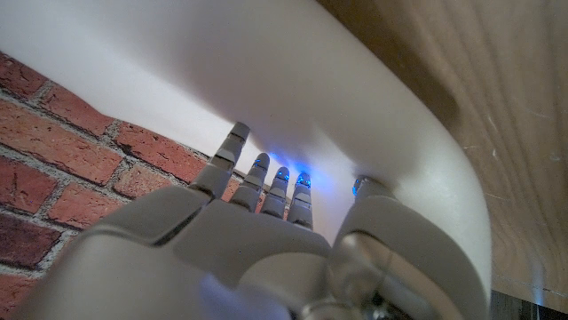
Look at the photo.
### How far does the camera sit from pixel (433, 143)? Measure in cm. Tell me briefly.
The z-distance from the camera to pixel (433, 143) is 8.3 centimeters.

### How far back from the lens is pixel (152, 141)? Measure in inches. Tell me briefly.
From where the picture was taken, pixel (152, 141) is about 15.7 inches away.

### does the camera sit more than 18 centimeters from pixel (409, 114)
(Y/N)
N

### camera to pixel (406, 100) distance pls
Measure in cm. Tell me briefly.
From the lens, pixel (406, 100) is about 7.6 centimeters away.

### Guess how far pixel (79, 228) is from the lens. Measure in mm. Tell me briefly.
Pixel (79, 228) lies at roughly 338 millimeters from the camera.

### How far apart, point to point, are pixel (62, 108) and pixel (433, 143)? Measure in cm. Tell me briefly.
The estimated distance from pixel (433, 143) to pixel (62, 108) is 51.3 centimeters.

